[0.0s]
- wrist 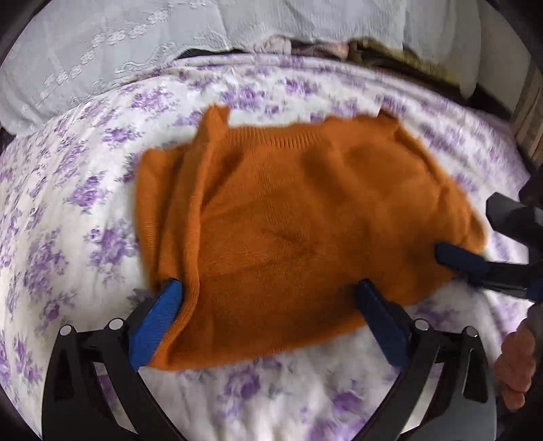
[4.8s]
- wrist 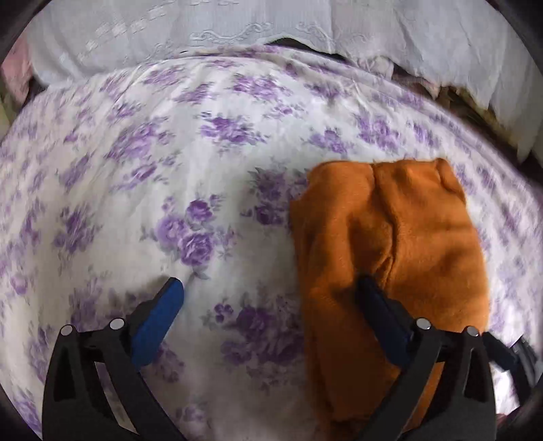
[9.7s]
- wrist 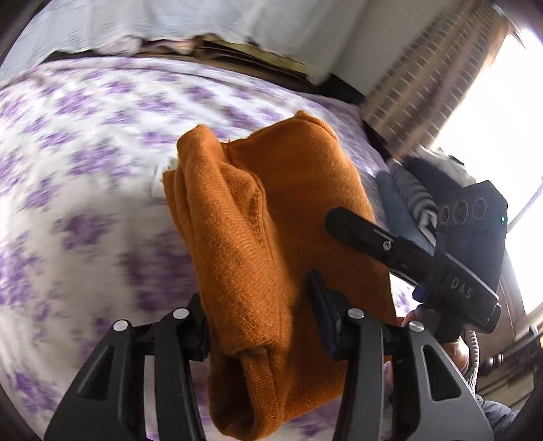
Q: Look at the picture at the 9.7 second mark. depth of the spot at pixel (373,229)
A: Maybe 11.1 centimetres.
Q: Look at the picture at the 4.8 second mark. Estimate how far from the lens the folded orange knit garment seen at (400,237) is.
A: It's 9.3 centimetres away.
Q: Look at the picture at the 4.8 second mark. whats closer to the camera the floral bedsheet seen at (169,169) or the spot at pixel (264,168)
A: Going with the floral bedsheet seen at (169,169).
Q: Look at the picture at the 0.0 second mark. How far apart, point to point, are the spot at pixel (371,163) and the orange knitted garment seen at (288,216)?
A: About 9.3 centimetres apart.
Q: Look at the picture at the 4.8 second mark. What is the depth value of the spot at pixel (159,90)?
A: Around 19.8 centimetres.
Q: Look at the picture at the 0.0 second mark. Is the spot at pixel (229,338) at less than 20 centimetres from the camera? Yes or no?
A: Yes.
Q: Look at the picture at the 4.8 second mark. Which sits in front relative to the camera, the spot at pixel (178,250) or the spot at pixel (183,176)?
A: The spot at pixel (178,250) is closest.
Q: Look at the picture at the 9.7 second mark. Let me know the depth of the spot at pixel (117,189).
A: Around 15.9 centimetres.
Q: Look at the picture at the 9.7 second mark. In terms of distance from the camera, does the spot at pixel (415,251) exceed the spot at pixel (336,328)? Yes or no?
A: Yes.
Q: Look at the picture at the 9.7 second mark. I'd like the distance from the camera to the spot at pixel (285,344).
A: It's 7.6 centimetres away.
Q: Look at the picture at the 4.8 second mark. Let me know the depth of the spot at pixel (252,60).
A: The depth is 25.9 centimetres.
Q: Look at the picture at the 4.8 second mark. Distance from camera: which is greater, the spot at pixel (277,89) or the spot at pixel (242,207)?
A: Farther: the spot at pixel (277,89)
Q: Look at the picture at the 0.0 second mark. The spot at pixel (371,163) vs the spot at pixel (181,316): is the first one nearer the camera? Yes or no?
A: No.
